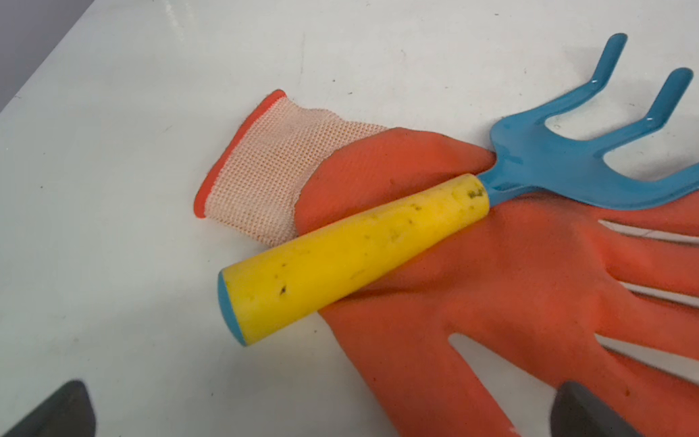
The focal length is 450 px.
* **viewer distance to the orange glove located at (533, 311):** 152 mm.
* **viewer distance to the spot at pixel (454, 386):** 145 mm.
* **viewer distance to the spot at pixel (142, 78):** 257 mm.
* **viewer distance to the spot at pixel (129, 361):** 171 mm.
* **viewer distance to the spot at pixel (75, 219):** 206 mm.
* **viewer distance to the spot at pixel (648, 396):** 139 mm.
